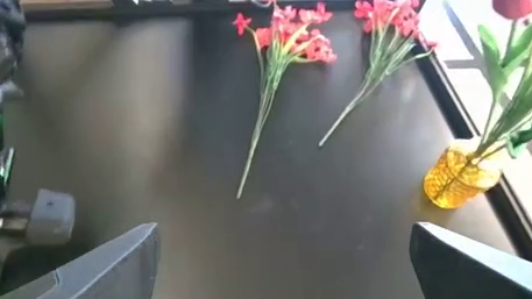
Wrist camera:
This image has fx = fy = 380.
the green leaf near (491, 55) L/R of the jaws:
right
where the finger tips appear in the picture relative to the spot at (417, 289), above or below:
above
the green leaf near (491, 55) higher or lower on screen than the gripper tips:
higher
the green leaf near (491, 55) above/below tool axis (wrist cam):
up by 41 millimetres
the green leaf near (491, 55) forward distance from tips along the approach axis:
269 millimetres
